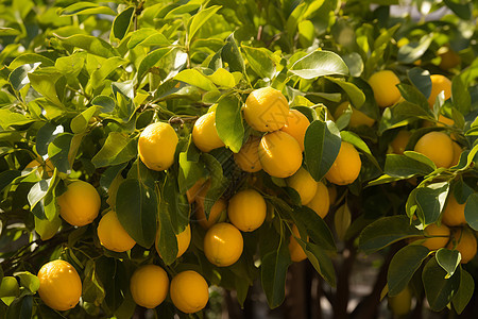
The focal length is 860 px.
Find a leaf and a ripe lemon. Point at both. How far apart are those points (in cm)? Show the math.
Leaf: pixel (137, 211), depth ~ 113.4 cm
Ripe lemon: pixel (60, 285), depth ~ 114.6 cm
Gap in the image plane ~ 14.5 cm
Depth gap = 114.6 - 113.4 = 1.2 cm
Distance = sqrt(gap in the image plane**2 + depth gap**2) = sqrt(14.5**2 + 1.2**2) = 14.5 cm
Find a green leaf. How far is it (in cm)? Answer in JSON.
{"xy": [275, 274], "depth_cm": 122.1}
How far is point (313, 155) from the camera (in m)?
1.109
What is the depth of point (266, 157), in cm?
112.9
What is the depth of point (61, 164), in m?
1.115
